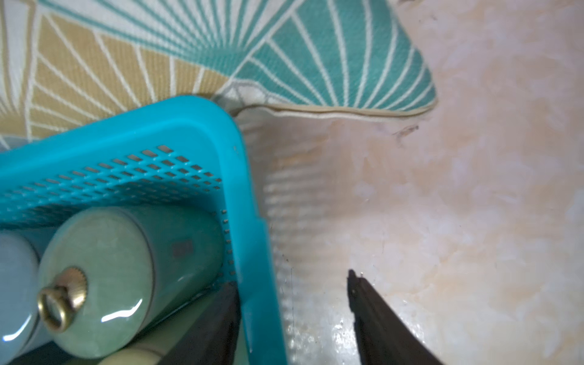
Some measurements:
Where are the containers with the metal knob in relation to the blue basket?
They are lying inside the blue basket.
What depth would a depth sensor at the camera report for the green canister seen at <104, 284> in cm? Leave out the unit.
11.2
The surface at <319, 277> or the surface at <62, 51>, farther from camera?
surface at <319, 277>
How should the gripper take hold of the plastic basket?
Grip its rim firmly and keep it level.
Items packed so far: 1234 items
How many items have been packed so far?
So far, 1234 items have been packed.
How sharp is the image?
Somewhat blurry and soft.
